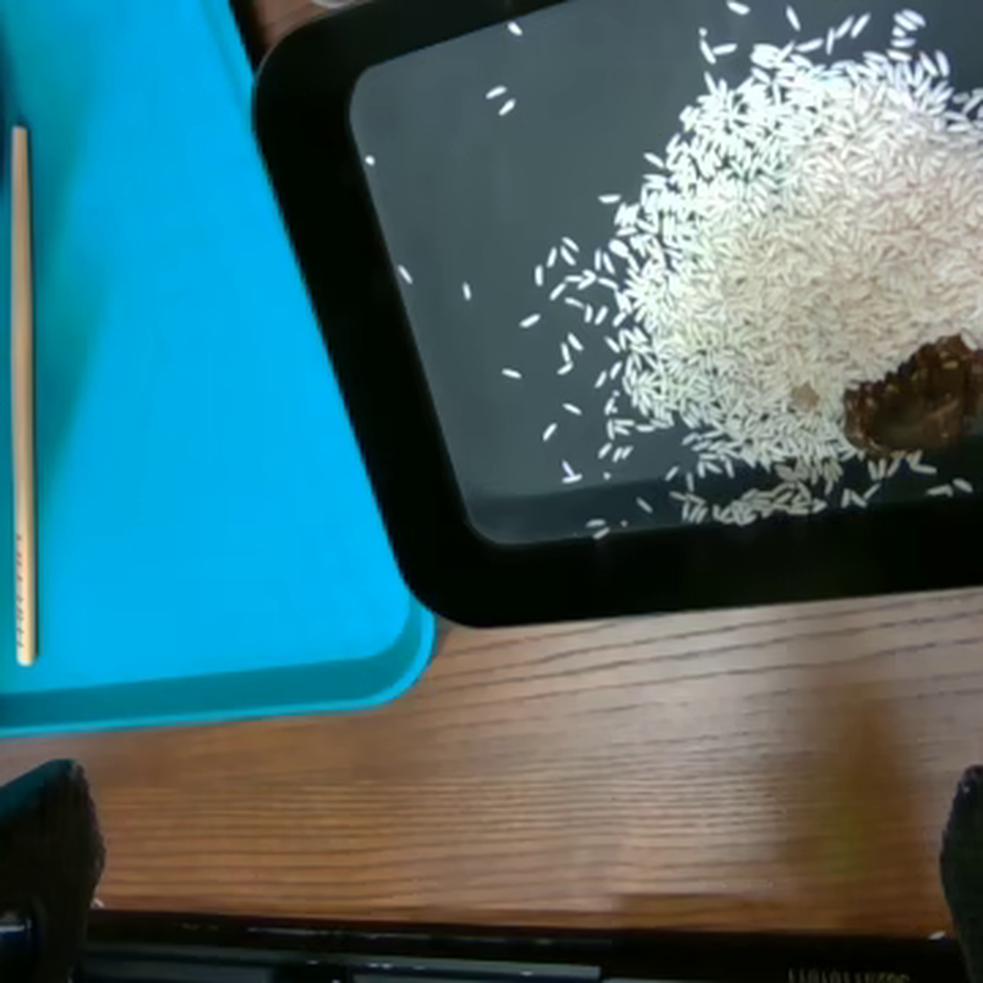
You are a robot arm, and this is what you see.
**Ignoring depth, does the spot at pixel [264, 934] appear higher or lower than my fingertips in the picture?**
In the picture, the spot at pixel [264, 934] appears lower than the fingertips.

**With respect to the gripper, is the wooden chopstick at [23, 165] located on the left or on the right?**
Left!

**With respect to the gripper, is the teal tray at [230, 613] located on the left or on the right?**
Left!

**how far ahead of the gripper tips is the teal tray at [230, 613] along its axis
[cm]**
Approximately 24.3 centimetres.

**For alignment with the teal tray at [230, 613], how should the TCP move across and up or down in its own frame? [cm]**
You'd move 12.1 centimetres to the left and 13.0 centimetres down.

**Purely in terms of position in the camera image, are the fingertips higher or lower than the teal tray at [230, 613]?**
In the camera image, the fingertips appear lower than the teal tray at [230, 613].

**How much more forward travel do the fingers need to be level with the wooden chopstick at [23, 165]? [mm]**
Estimated 253 millimetres.

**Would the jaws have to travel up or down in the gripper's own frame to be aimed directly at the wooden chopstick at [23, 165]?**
You'd move up.

